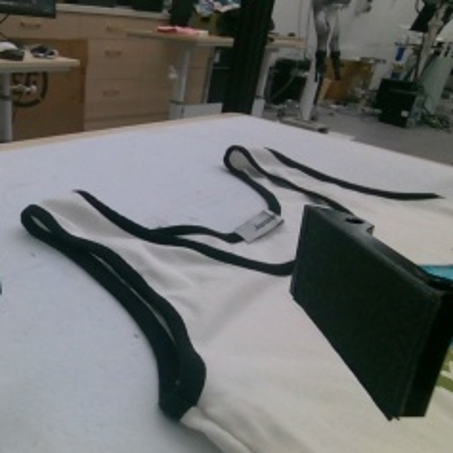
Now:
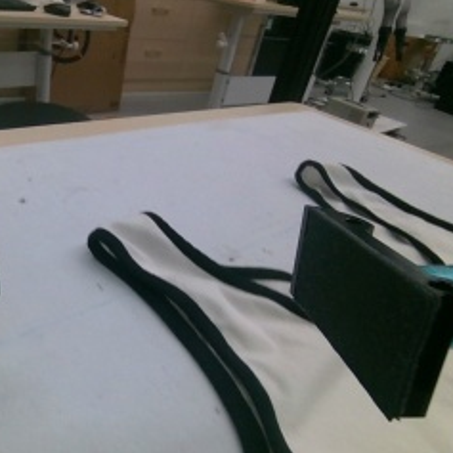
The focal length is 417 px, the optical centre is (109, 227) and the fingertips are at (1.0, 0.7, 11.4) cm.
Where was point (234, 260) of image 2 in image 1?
[160, 226]
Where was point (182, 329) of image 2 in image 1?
[107, 278]
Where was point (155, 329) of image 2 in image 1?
[81, 280]
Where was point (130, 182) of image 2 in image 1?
[70, 177]
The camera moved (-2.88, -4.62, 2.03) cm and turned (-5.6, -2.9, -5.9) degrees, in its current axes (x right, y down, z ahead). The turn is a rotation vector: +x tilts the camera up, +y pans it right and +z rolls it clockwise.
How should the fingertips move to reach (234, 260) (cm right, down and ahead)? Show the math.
Same point in image 1: (160, 226)
Lens distortion: small
With the camera's turn undone = (160, 226) rotated by (5.6, 2.9, 5.9) degrees = (184, 191)
Shift in y = 191 - 260 = -69 px
Pixels from centre = 191 - 227 = -36 px
Depth = (focal length · move down - pixels from centre · move ahead) / shift = (417 · (-4.62) - (-36) · 2.03) / (-69) = (-1926.54 - (-73.08)) / (-69) = -1853.46 / (-69) = 26.9 cm
Right of the camera = (x - centre x) · depth / focal length = (234 - 109) · 26.9 / 417 = 8.1 cm
Down from the camera = (y - centre y) · depth / focal length = (260 - 227) · 26.9 / 417 = 2.1 cm
From the fingertips = (right, down, depth) - fingertips = (8.1, 2.1, 26.9) - (1.0, 0.7, 11.4) = (7.1, 1.4, 15.5) cm
Between the fingers? no
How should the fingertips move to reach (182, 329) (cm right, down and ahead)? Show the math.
Same point in image 1: (107, 278)
Lens distortion: small
With the camera's turn undone = (107, 278) rotated by (5.6, 2.9, 5.9) degrees = (125, 238)
Shift in y = 238 - 329 = -91 px
Pixels from centre = 238 - 227 = 11 px
Depth = (focal length · move down - pixels from centre · move ahead) / shift = (417 · (-4.62) - 11 · 2.03) / (-91) = (-1926.54 - 22.33) / (-91) = -1948.87 / (-91) = 21.4 cm
Right of the camera = (x - centre x) · depth / focal length = (182 - 109) · 21.4 / 417 = 3.7 cm
Down from the camera = (y - centre y) · depth / focal length = (329 - 227) · 21.4 / 417 = 5.2 cm
From the fingertips = (right, down, depth) - fingertips = (3.7, 5.2, 21.4) - (1.0, 0.7, 11.4) = (2.7, 4.5, 10.0) cm
Between the fingers? no
